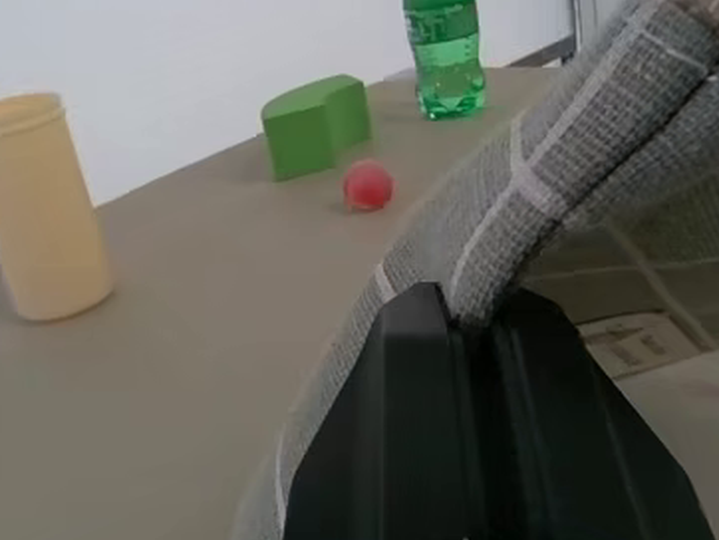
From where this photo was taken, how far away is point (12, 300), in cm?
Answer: 45.1
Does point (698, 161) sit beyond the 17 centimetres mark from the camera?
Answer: no
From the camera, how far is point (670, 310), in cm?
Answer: 12.3
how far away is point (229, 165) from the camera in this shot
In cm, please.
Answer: 66.3
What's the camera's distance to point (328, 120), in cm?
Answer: 61.0
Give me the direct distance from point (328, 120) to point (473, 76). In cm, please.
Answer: 13.9
